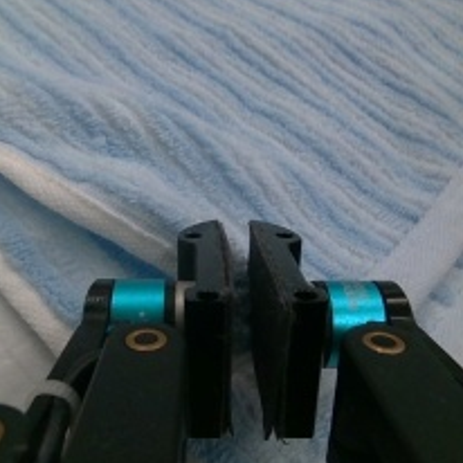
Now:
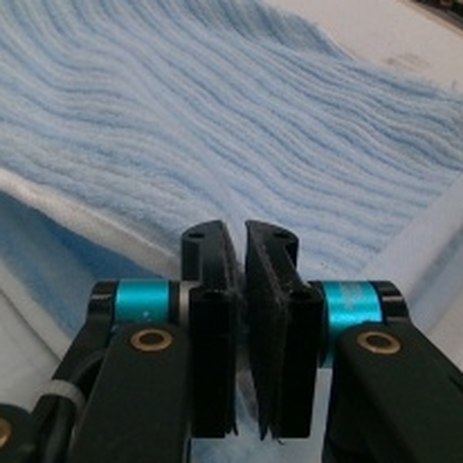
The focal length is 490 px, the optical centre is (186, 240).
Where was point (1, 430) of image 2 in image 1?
on the gripper
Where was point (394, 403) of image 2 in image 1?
on the gripper
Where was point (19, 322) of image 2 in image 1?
out of view
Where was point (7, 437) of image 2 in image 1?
on the gripper
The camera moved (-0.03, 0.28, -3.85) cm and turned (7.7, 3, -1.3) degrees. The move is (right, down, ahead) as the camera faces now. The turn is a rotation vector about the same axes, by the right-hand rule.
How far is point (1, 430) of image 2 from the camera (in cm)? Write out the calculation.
Match in image 1: it moves with the camera, so can't triangulate
Depth by eye ≈ 5.5 cm
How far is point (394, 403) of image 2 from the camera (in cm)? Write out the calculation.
Match in image 1: it moves with the camera, so can't triangulate
Depth by eye ≈ 5.8 cm
